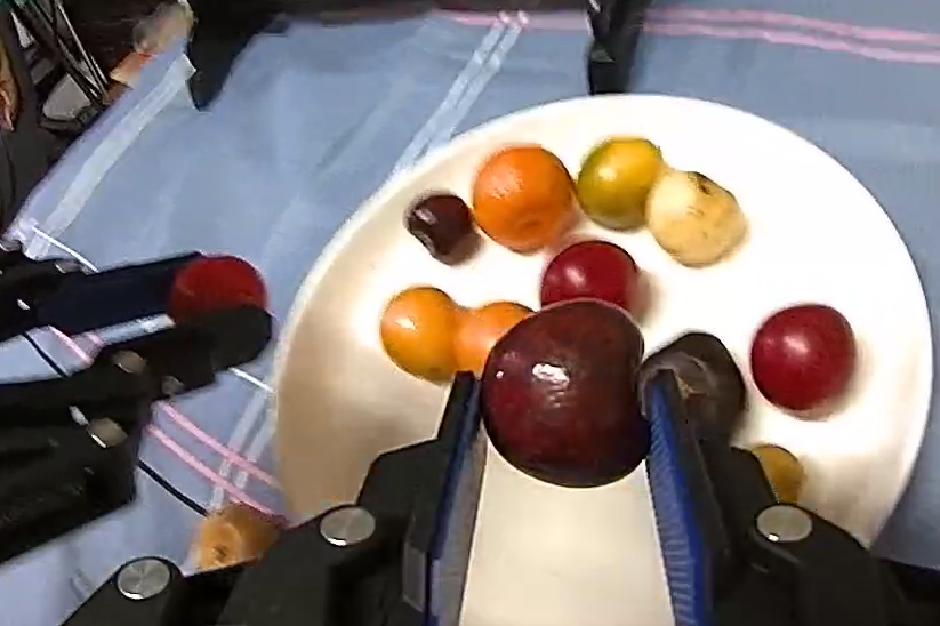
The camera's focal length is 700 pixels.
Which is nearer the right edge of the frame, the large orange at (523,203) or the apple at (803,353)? the apple
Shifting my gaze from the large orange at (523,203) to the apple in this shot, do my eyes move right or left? right
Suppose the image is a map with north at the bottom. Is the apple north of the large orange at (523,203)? yes
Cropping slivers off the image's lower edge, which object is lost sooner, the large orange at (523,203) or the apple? the apple
